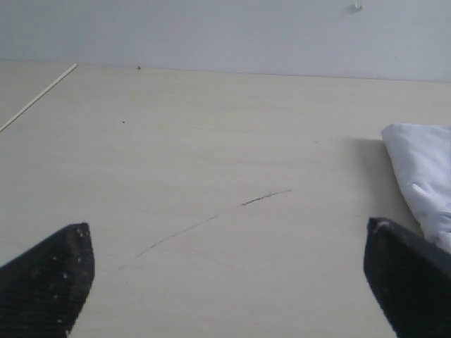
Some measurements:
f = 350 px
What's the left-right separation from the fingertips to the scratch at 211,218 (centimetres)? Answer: Left 1.5 cm.
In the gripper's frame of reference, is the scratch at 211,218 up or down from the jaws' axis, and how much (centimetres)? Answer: Down 11.8 cm.
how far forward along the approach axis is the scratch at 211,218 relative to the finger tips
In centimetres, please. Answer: 21.3 cm.
